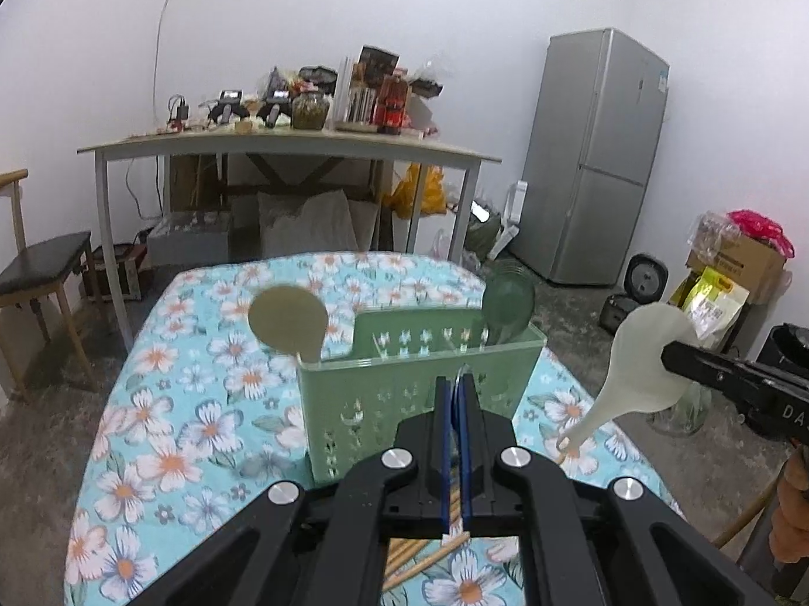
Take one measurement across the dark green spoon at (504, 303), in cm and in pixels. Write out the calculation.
True size ≈ 4.5 cm
Edges: (482, 303), (535, 303)
Size in the image = 535 - 482 = 53 px
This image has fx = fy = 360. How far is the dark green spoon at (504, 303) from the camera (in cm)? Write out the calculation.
Depth = focal length × true size / size in the image = 360 × 4.5 / 53 = 30.6 cm
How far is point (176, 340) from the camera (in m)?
0.36
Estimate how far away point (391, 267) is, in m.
0.64
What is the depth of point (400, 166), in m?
1.92
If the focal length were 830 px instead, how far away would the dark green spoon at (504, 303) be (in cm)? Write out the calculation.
Depth = focal length × true size / size in the image = 830 × 4.5 / 53 = 70.5 cm
